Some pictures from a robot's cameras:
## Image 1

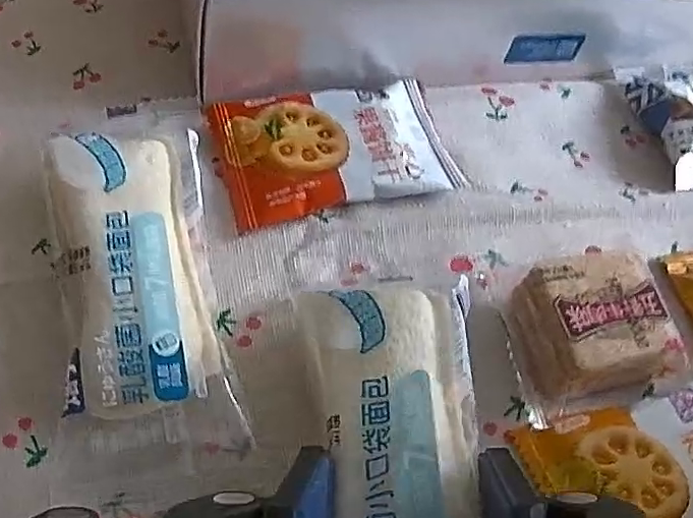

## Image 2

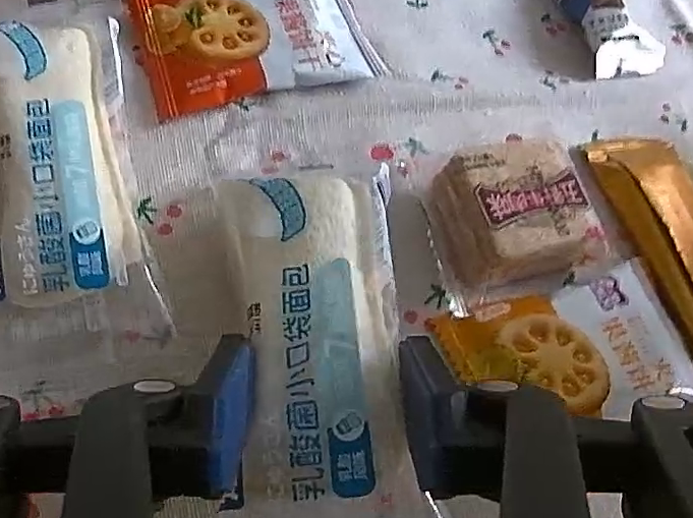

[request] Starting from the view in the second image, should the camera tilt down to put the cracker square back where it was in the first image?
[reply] No.
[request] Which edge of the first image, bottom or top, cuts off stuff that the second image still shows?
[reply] Bottom.
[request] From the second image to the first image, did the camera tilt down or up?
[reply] Up.
